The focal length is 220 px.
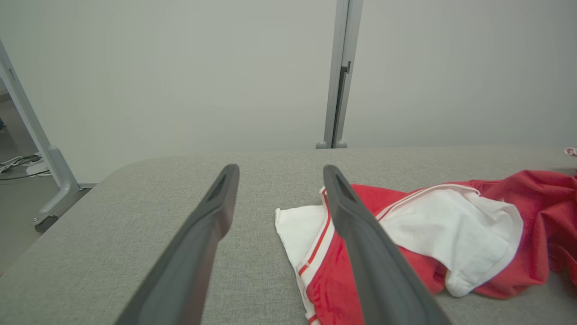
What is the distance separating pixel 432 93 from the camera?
2.278ft

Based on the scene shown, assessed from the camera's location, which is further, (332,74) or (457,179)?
(332,74)

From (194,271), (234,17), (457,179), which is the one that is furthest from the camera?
(234,17)

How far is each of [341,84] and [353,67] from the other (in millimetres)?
61

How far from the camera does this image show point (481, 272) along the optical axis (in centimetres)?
19.1

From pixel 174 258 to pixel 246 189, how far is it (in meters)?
0.278

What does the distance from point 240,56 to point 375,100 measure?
0.436 metres

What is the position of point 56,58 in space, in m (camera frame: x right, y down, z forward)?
(-0.671, -0.286, 0.599)

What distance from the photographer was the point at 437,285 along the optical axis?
0.190 metres

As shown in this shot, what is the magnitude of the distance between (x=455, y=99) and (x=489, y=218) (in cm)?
65.8

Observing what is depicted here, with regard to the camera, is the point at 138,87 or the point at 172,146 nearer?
the point at 138,87

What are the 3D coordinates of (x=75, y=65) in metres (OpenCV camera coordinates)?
(-0.619, -0.267, 0.613)

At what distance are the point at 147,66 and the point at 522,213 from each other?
0.826m

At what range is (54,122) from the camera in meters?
0.696

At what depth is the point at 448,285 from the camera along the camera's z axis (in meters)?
0.195

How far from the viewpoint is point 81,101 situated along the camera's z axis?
66.6 centimetres

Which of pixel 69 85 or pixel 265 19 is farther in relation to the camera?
pixel 69 85

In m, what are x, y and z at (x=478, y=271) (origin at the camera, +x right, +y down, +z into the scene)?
(0.173, 0.104, 0.191)

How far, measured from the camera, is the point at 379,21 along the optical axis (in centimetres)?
59.0

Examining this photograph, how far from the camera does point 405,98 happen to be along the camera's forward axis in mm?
700

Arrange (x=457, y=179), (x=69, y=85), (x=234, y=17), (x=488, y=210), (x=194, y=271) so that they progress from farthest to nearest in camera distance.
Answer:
(x=69, y=85), (x=234, y=17), (x=457, y=179), (x=488, y=210), (x=194, y=271)

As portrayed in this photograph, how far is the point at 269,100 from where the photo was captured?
692 millimetres

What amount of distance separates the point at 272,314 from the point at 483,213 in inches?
8.78
